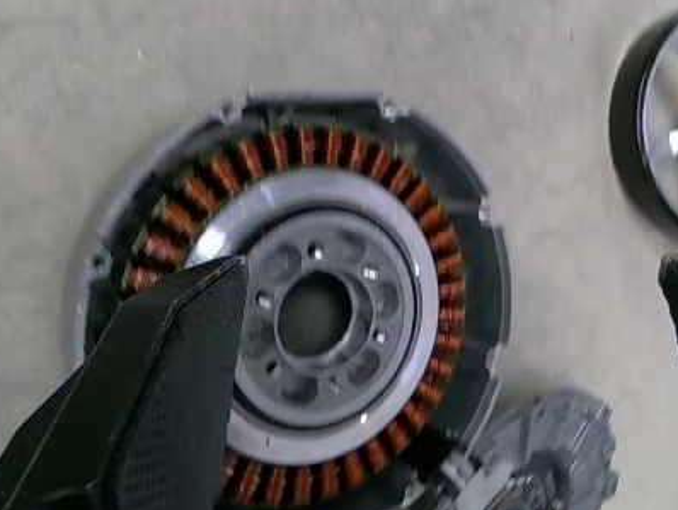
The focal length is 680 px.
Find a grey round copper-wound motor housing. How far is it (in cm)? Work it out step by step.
Pixel: (295, 326)
Opposite edges: (175, 131), (427, 479)
Apparent size = sqrt((427 - 175)^2 + (479 - 131)^2) = 430 px
Physical size ≈ 8.9 cm
Depth = focal length * physical size / apparent size = 680 * 8.9 / 430 = 14.1 cm
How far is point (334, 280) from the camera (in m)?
0.14
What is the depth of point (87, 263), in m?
0.12
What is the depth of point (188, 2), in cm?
13.8
